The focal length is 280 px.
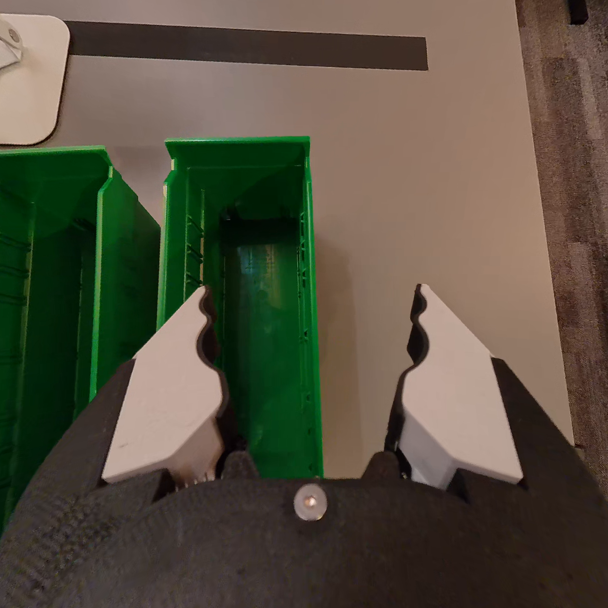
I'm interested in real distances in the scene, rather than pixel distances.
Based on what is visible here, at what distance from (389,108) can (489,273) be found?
0.224 meters

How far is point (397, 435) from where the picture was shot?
7.4 cm

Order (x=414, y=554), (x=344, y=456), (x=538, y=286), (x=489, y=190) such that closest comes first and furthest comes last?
(x=414, y=554), (x=344, y=456), (x=538, y=286), (x=489, y=190)

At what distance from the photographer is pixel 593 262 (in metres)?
1.215

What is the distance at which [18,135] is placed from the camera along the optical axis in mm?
323

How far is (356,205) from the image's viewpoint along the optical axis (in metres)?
0.309

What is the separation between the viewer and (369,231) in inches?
11.96

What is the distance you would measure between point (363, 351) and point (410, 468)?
0.689 ft

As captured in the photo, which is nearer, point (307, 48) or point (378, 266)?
point (378, 266)

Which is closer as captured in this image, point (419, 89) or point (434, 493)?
point (434, 493)

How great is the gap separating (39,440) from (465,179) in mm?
484

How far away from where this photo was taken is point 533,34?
4.663 ft

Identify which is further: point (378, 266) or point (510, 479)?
point (378, 266)

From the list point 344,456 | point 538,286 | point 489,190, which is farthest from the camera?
point 489,190

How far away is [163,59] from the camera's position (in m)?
0.342

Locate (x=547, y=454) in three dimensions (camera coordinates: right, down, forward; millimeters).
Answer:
(53, 33, 58)

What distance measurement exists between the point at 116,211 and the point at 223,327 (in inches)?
5.18

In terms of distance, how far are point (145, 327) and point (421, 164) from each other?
334 mm

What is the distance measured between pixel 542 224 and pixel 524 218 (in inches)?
0.81

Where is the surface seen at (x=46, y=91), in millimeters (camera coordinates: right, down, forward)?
(-290, -240, 332)

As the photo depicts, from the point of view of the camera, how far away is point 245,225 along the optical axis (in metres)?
0.307

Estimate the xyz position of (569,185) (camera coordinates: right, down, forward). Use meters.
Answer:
(1.255, -0.560, 1.279)

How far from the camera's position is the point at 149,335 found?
257 millimetres
